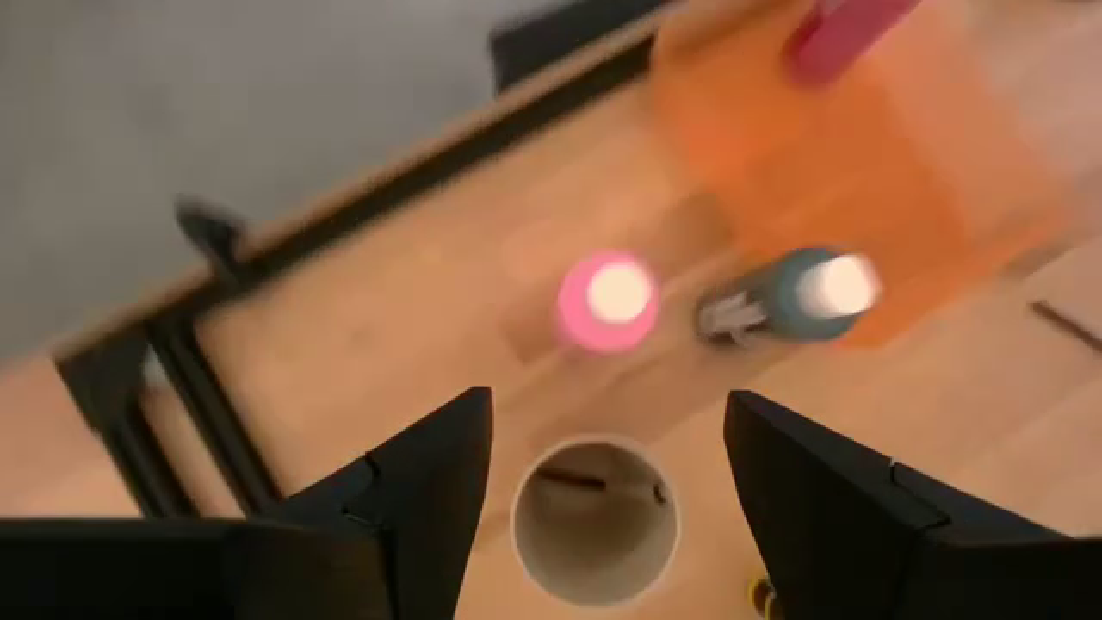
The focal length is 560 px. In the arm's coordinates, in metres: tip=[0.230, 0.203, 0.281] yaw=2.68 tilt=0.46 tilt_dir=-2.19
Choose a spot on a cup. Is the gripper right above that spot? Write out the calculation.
Cup: at (594, 519)
Where the gripper would land: (541, 387)
Gap right in the image ≈ 0.029 m
Gap up in the image ≈ -0.077 m
Image right, in the arm's axes = (cos(yaw), sin(yaw)) = (cos(2.68), sin(2.68)) = (-0.895, 0.445)
Image up, in the arm's axes = (-sin(yaw), cos(yaw)) = (-0.445, -0.895)
Move = gap right * image right + gap up * image up = 0.029 * (-0.895, 0.445) + (-0.077) * (-0.445, -0.895) = (0.008, 0.082) m
Target = tip + move = (0.230, 0.203) + (0.008, 0.082) = (0.238, 0.285) m
Distance to move = sqrt(0.008^2 + 0.082^2) = 0.082 m
Lined up (within 0.02 m)? 0.082 >= 0.02, so no
